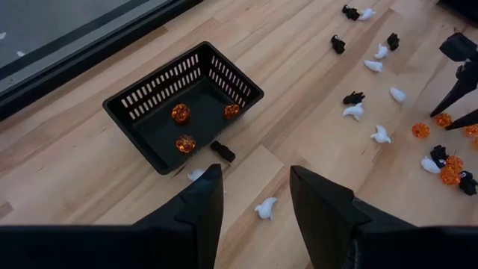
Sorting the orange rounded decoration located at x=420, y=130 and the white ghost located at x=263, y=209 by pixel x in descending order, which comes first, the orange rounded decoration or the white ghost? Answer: the orange rounded decoration
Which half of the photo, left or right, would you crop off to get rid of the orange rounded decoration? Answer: right
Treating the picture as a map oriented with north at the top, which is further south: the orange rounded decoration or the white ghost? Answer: the white ghost
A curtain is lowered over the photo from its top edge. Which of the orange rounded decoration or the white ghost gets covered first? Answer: the orange rounded decoration
